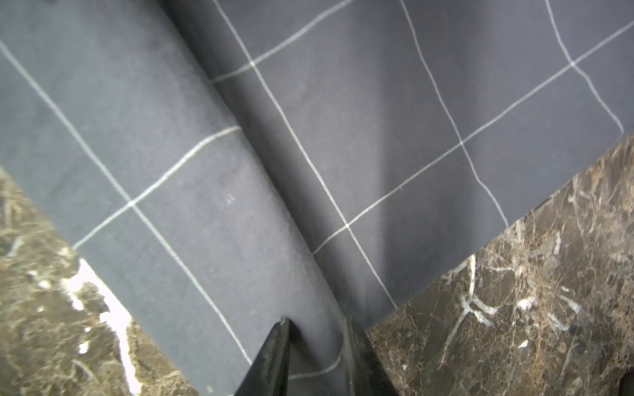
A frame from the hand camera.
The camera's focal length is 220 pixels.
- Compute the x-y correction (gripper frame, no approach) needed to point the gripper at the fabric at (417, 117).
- 56mm right, 72mm up.
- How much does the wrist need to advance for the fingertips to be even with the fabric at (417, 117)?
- 67mm.
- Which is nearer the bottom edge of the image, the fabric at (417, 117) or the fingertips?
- The fingertips.
